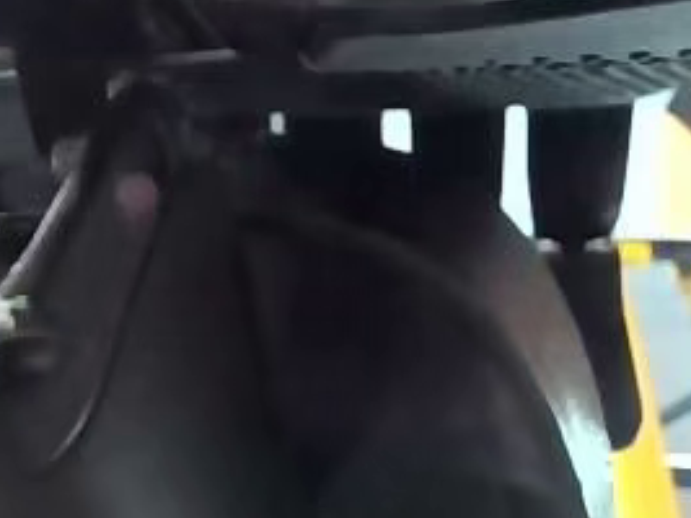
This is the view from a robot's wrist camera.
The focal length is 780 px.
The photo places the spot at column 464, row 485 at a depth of 0.10 m.
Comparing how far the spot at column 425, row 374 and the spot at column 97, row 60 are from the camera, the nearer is the spot at column 97, row 60.
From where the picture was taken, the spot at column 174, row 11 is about 0.06 m away.
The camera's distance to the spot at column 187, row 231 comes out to 0.08 m.
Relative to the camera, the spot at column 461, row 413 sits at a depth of 0.09 m.
